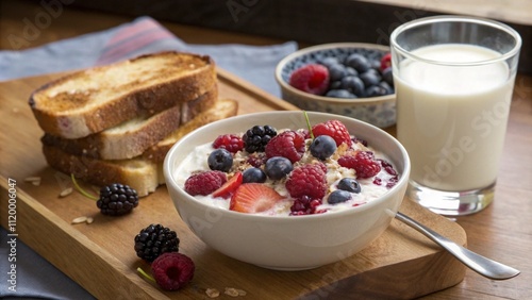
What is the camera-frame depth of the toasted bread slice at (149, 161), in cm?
90.9
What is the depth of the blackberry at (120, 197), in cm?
85.4
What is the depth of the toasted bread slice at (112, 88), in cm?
94.2
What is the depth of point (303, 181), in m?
0.75
